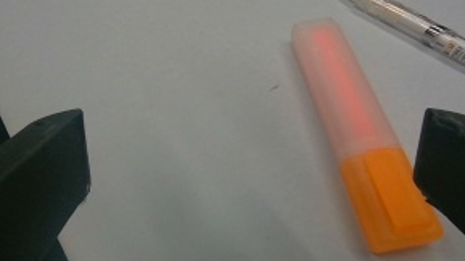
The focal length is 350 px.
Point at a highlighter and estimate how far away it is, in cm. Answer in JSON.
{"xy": [364, 142], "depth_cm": 14.6}
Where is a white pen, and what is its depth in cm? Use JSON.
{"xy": [460, 49], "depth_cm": 17.9}
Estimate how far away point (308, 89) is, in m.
0.180
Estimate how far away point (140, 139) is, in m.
0.170
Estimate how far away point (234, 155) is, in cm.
16.2
